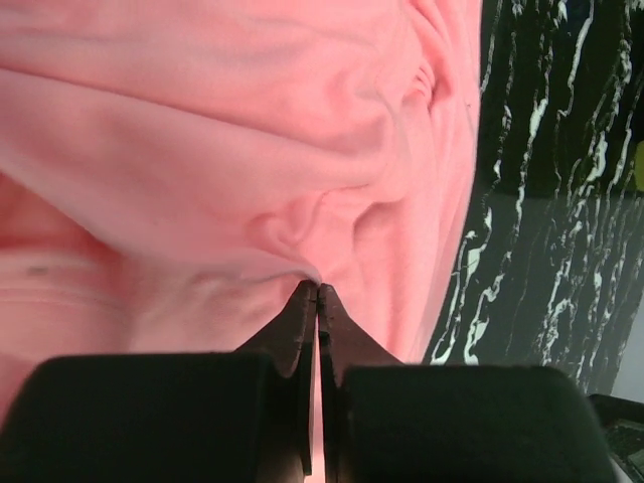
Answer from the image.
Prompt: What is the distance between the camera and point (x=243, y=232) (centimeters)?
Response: 13.8 cm

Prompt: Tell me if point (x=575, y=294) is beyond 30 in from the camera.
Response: No

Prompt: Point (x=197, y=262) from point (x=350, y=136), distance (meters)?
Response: 0.070 m

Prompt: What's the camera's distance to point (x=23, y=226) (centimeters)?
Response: 10.7 cm

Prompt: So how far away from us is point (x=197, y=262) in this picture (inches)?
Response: 5.1 in

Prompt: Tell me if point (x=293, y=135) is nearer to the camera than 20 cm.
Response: Yes

